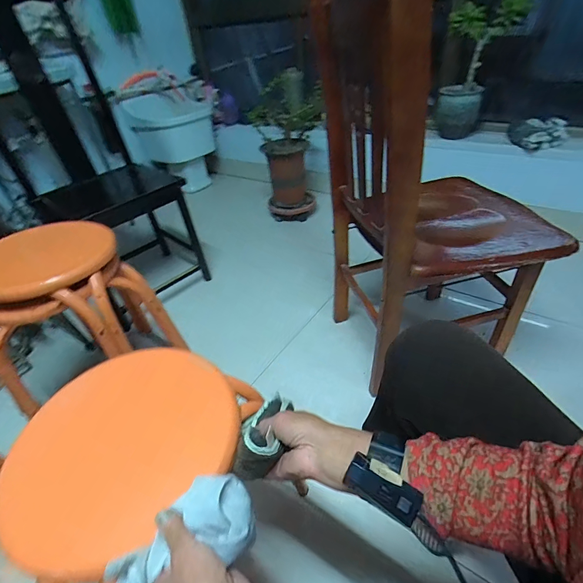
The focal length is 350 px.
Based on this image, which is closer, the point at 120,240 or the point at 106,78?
the point at 120,240

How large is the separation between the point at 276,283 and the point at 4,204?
4.601 feet

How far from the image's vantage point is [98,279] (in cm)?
74.3

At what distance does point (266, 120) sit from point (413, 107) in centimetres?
145.7

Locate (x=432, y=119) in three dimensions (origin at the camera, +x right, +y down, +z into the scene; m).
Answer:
(0.640, -0.778, 1.592)

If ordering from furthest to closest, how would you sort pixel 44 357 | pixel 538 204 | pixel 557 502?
pixel 538 204
pixel 44 357
pixel 557 502

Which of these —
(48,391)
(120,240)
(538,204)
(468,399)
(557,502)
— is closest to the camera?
(557,502)

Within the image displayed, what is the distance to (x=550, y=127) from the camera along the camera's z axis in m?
1.35

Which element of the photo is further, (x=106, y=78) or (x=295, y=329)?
(x=106, y=78)

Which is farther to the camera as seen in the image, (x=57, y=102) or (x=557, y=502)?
(x=57, y=102)

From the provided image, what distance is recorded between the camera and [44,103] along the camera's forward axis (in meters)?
1.28

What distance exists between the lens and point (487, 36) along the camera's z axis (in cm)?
152.3

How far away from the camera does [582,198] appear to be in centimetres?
134.1

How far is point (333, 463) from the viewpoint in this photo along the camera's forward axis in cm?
37.9

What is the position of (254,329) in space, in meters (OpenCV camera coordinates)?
(-0.175, 0.180, 1.645)

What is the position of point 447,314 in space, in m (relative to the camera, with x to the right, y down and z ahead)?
(0.547, 0.081, 1.233)

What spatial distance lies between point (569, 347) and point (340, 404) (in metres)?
0.76

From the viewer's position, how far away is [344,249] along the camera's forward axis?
3.439 feet

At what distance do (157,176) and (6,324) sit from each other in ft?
3.01

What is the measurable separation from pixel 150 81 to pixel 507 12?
72.31 inches

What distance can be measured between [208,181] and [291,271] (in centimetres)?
107.5

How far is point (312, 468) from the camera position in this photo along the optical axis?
38.6 centimetres

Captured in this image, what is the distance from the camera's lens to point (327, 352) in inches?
43.56
